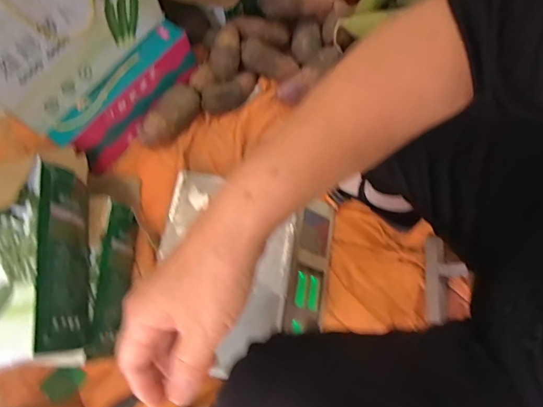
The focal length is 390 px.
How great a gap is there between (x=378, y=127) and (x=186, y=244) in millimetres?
126

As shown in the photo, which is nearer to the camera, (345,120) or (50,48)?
(345,120)

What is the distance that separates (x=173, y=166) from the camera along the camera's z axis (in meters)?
0.85

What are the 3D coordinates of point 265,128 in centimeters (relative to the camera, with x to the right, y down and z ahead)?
(-1.4, -17.0, 87.6)

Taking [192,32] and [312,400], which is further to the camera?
[192,32]

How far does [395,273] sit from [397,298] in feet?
0.15

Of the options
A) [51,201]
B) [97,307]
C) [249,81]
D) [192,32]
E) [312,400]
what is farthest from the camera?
[192,32]

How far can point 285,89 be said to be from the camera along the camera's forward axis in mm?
841

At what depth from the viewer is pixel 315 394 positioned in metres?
0.32

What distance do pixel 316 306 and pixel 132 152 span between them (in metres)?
0.51

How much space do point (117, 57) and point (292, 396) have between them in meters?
0.70

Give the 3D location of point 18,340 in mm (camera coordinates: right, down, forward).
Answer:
(-310, 168, 475)

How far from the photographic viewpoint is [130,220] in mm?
743

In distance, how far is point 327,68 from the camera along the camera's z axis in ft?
2.71

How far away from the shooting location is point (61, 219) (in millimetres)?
571

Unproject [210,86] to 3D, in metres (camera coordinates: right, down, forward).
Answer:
(-0.134, -0.258, 0.853)

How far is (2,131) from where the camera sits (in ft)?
3.02

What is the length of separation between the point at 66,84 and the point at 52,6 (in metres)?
0.14

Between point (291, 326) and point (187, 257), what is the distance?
1.596 ft

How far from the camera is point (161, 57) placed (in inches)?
31.25

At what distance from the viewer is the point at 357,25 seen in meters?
0.86

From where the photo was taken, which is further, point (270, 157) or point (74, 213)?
point (74, 213)

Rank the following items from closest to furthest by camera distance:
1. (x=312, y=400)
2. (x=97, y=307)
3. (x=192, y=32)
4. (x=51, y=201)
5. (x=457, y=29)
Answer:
(x=457, y=29) → (x=312, y=400) → (x=51, y=201) → (x=97, y=307) → (x=192, y=32)
